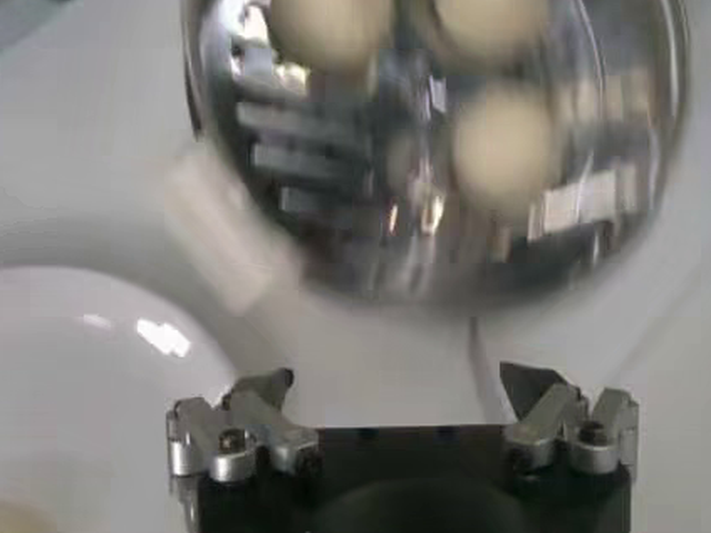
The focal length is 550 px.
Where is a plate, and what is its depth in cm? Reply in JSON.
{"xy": [12, 391], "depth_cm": 42.2}
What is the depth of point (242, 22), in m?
0.33
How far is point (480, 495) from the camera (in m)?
0.13
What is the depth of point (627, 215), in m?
0.32
